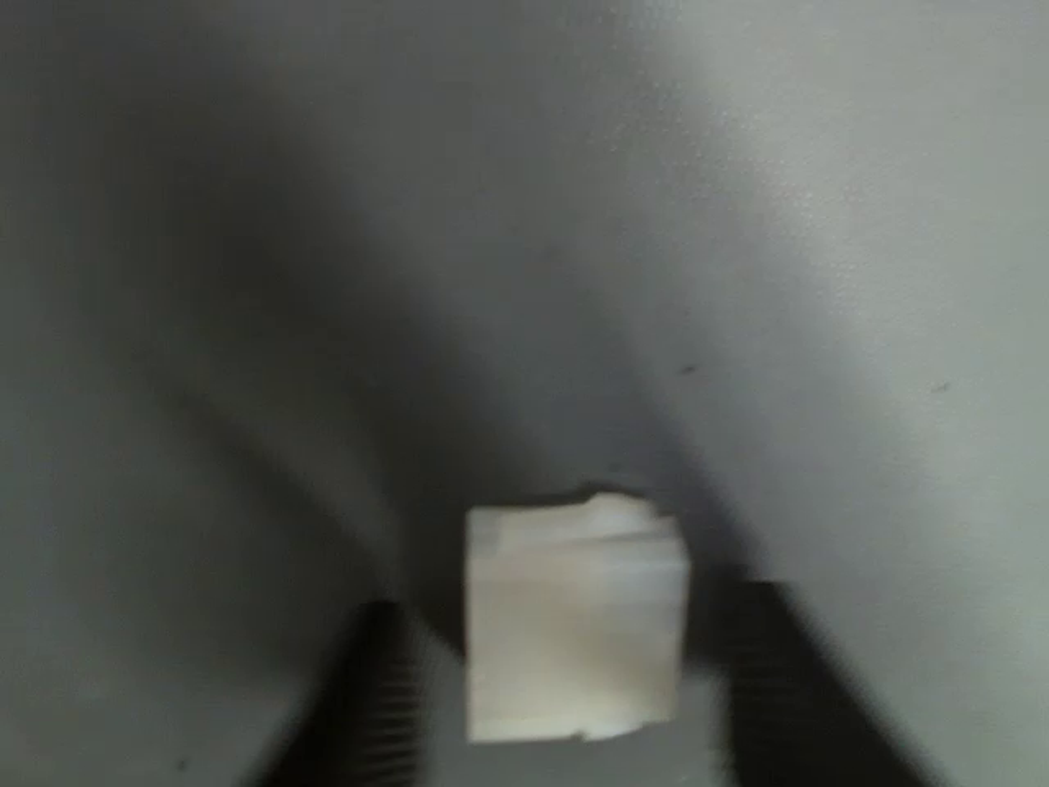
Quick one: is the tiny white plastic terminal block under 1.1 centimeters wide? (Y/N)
N.
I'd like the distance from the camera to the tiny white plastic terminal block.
It's about 11.0 centimeters away.
